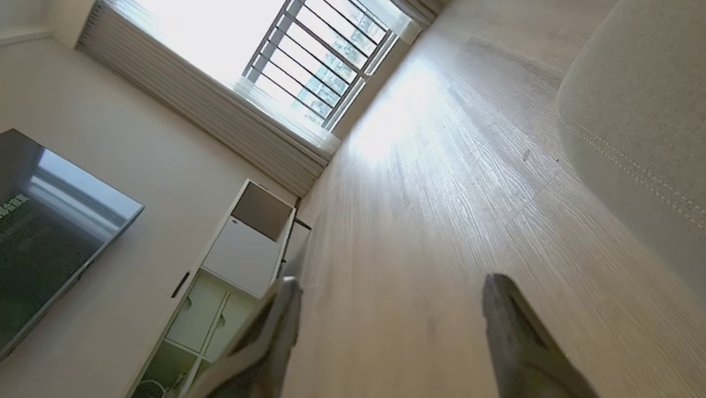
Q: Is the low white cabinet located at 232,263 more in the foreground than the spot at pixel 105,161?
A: yes
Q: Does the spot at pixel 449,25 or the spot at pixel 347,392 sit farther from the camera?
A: the spot at pixel 449,25
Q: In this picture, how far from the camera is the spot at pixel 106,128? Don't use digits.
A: two hundred ninety-three centimetres
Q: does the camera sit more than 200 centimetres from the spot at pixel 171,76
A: yes
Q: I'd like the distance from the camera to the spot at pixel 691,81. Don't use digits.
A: twenty-seven centimetres
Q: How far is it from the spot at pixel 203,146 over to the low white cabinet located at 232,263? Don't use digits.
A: one hundred sixty-three centimetres
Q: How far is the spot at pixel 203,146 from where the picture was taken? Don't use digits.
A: three hundred forty-six centimetres
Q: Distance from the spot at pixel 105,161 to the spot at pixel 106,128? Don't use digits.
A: thirty-five centimetres
